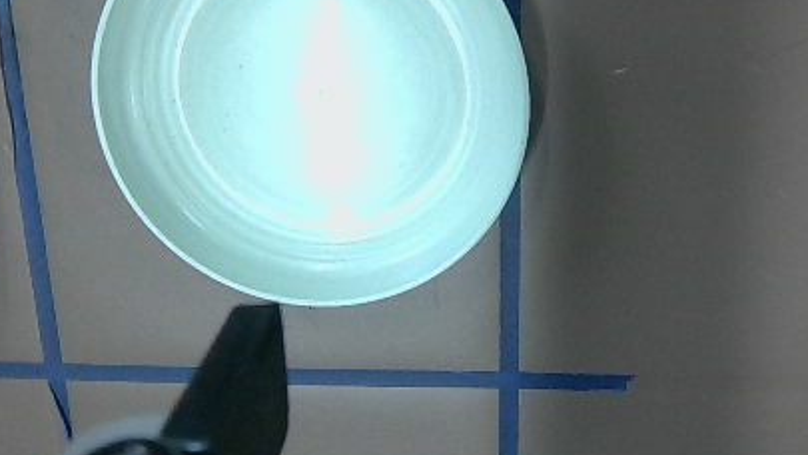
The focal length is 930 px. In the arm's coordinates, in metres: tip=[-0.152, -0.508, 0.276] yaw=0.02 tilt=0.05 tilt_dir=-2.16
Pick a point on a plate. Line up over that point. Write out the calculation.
Plate: at (312, 72)
Where the gripper would land: (549, 36)
Gap right in the image ≈ -0.109 m
Gap up in the image ≈ -0.016 m
Image right, in the arm's axes = (cos(yaw), sin(yaw)) = (cos(0.02), sin(0.02)) = (1.000, 0.020)
Image up, in the arm's axes = (-sin(yaw), cos(yaw)) = (-0.020, 1.000)
Move = gap right × image right + gap up × image up = -0.109 × (1.000, 0.020) + (-0.016) × (-0.020, 1.000) = (-0.109, -0.018) m
Target = tip + move = (-0.152, -0.508) + (-0.109, -0.018) = (-0.261, -0.526) m
Length of the move = √((-0.109)² + (-0.018)²) = 0.110 m
Lined up already (within 0.02 m)? 0.110 ≥ 0.02, so no
